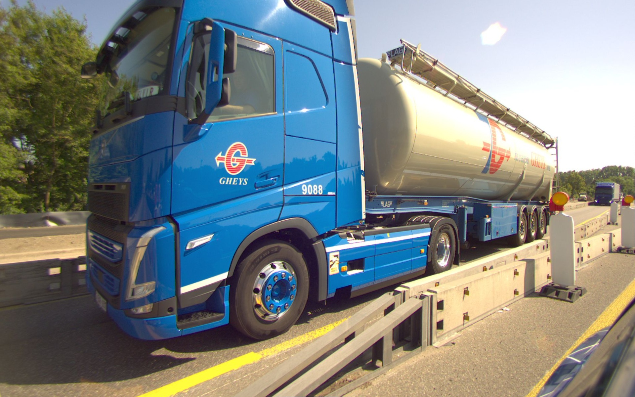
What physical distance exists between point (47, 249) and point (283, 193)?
7453 millimetres

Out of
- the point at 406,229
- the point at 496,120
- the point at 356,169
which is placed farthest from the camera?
the point at 496,120

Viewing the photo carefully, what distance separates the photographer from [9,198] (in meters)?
11.9

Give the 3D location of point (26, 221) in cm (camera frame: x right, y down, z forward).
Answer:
(-1006, 92, 1152)

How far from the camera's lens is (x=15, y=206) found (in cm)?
1223

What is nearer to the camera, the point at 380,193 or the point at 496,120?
the point at 380,193

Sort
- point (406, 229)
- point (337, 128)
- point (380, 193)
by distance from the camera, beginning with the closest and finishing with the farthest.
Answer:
point (337, 128), point (406, 229), point (380, 193)

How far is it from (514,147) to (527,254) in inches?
145

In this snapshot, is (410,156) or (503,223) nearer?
(410,156)

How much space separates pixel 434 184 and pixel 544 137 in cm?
945

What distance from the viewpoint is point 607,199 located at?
55895mm

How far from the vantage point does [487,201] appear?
9056 mm

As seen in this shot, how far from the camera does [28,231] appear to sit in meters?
9.67

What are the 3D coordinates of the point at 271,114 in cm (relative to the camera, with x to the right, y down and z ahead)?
(-43, -81, 344)

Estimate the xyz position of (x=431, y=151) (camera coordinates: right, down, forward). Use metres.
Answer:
(2.04, -0.71, 5.67)

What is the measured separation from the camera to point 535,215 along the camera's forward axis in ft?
34.1

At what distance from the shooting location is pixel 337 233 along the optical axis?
445cm

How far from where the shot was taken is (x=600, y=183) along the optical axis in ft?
188

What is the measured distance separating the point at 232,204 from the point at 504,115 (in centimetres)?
911

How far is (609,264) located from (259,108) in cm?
826

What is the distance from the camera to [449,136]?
6011mm

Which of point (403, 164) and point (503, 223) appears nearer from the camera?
point (403, 164)

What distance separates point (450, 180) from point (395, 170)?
204 centimetres
